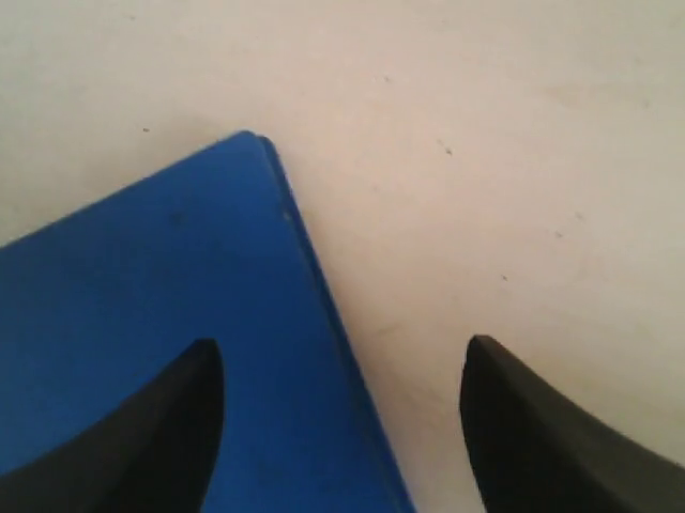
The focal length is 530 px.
**from the fingertips, is the thin blue cover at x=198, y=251 under 13 cm away**
Yep

